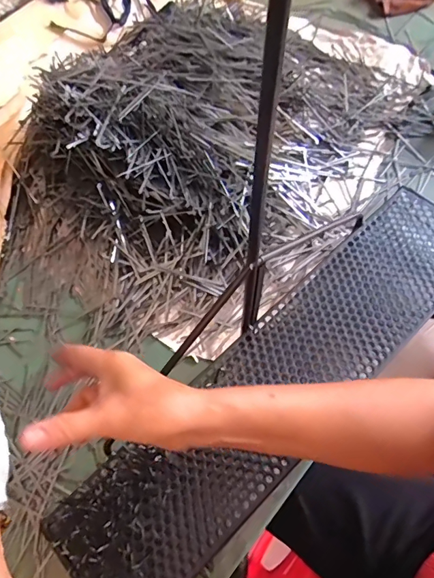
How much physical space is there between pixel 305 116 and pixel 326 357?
49.5 cm

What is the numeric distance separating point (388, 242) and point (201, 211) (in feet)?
0.85

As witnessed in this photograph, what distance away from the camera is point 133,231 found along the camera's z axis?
0.67 metres

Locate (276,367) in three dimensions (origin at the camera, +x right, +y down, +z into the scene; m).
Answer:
(0.068, 0.090, 0.476)

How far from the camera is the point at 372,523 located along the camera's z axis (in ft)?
1.65

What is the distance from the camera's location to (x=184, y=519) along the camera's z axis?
0.41 metres

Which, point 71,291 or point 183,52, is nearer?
point 71,291

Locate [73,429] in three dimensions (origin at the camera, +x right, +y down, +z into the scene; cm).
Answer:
(-9.9, 9.8, 28.9)

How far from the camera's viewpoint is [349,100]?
817mm

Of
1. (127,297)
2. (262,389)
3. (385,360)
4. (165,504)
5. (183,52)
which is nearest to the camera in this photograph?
(262,389)

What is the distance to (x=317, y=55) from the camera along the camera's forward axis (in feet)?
2.99

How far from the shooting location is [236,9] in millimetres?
936

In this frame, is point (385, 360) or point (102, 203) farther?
point (102, 203)

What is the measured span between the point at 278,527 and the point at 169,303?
338mm

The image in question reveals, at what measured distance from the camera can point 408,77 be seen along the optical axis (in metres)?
0.86

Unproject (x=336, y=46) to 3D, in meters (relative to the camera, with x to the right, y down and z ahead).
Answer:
(0.252, -0.509, 0.914)

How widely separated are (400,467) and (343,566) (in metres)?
0.25

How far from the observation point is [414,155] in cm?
75.5

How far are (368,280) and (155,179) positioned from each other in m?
0.36

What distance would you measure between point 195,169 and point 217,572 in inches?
21.37

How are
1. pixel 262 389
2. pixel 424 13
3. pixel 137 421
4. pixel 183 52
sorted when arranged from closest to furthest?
pixel 137 421 → pixel 262 389 → pixel 183 52 → pixel 424 13

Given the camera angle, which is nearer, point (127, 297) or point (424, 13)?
point (127, 297)

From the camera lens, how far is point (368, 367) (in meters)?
0.48
